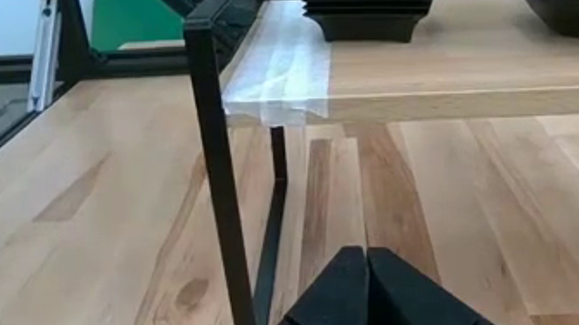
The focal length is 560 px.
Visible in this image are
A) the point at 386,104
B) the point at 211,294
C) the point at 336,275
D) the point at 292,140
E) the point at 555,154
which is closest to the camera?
the point at 336,275

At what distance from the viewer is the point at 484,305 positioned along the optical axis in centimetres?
32.1

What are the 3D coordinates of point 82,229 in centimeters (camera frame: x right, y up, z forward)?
(-15.8, -5.1, 43.4)

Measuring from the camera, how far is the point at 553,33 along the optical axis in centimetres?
27.6

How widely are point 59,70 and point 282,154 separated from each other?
1.363ft

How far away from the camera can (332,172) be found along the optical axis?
0.480m

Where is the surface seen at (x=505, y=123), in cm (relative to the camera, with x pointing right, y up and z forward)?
(21.0, 3.8, 53.9)

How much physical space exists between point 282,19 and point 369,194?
6.53 inches

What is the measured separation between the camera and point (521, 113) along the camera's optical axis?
21.8 cm

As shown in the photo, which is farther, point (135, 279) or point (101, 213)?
point (101, 213)

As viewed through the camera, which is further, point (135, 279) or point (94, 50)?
point (94, 50)

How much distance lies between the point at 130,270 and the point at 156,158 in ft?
0.562

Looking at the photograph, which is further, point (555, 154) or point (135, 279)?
point (555, 154)

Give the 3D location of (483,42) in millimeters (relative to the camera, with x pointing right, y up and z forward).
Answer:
(94, 58, 270)

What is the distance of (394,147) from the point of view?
0.514 meters

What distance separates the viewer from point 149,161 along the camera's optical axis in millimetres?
531

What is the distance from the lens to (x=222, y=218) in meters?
0.255

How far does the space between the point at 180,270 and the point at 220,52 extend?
0.598 feet

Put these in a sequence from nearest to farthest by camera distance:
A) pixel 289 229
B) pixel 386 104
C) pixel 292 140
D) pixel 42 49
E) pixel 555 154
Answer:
pixel 386 104, pixel 289 229, pixel 555 154, pixel 292 140, pixel 42 49

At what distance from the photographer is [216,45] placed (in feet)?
0.752

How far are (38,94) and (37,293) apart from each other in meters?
0.383

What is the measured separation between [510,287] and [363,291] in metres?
0.282

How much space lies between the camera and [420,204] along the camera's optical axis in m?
0.423
